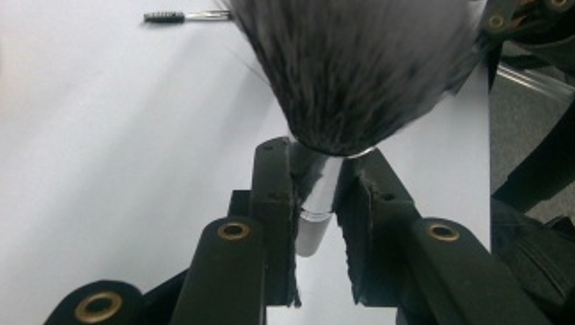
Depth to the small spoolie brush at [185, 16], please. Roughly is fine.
26 centimeters.

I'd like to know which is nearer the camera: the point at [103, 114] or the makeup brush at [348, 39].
The makeup brush at [348, 39].

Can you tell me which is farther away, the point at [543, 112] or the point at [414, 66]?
The point at [543, 112].

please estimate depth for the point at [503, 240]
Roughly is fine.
33 centimeters.

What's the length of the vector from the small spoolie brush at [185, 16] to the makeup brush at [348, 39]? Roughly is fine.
23 centimeters.

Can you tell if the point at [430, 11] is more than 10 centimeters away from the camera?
No.

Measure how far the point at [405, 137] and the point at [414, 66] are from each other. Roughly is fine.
20 centimeters.

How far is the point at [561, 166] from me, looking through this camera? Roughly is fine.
45 centimeters.

